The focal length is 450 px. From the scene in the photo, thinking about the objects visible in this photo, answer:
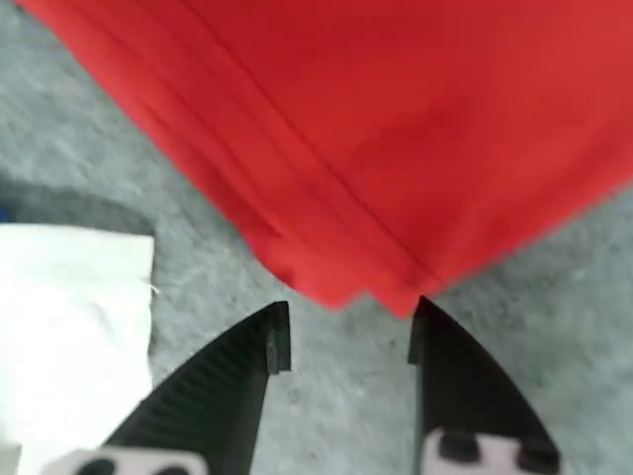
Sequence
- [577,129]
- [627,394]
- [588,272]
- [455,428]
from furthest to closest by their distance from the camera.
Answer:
[627,394] → [588,272] → [577,129] → [455,428]

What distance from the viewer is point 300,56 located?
10.5cm

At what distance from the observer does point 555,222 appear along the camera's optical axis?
0.132 metres

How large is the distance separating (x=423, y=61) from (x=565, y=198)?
0.188ft

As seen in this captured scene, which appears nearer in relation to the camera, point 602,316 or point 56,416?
point 56,416

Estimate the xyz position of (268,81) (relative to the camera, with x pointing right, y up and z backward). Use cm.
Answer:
(-1.1, 3.8, -10.8)

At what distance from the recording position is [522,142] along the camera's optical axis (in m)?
0.116

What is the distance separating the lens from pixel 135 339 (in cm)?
12.9

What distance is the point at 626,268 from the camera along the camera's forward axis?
5.81 inches

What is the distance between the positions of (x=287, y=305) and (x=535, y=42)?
0.095 metres

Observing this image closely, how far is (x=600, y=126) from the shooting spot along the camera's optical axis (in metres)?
0.115

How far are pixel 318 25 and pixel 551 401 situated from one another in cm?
16.3

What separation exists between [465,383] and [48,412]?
121mm

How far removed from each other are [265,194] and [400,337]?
0.237 feet

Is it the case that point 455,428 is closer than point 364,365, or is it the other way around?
point 455,428

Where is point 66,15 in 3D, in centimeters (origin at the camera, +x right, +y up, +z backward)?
(-5.6, 5.0, -10.0)

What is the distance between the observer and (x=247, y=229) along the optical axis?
128mm

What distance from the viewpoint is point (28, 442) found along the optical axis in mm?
140

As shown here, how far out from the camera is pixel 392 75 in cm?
10.7

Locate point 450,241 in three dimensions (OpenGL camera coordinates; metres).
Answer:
(0.039, -0.001, -0.130)

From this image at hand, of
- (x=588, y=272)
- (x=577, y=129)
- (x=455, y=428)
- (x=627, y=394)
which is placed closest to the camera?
(x=455, y=428)

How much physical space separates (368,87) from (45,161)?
0.283 feet

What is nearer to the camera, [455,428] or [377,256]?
[455,428]
